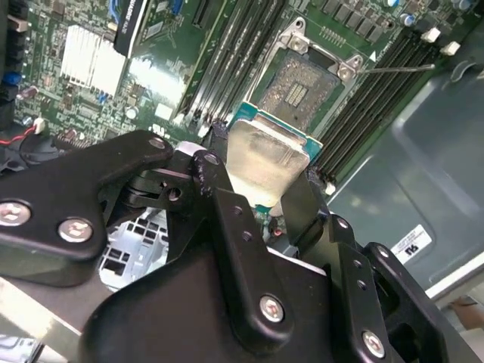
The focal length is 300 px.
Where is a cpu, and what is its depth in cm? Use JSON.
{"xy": [264, 161], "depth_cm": 14.7}
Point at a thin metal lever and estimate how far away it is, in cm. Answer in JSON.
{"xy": [400, 69], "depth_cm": 23.6}
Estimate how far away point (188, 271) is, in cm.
6.8
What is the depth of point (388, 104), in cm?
25.9
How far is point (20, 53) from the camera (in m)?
0.235
